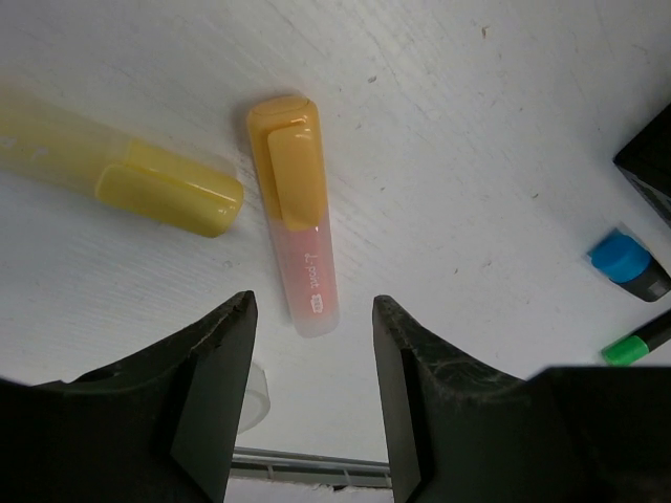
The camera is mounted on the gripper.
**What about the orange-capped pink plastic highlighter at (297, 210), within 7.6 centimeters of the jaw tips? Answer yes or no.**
Yes

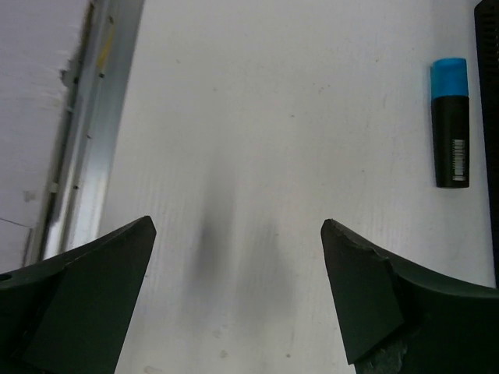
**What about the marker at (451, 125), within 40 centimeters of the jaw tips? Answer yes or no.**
Yes

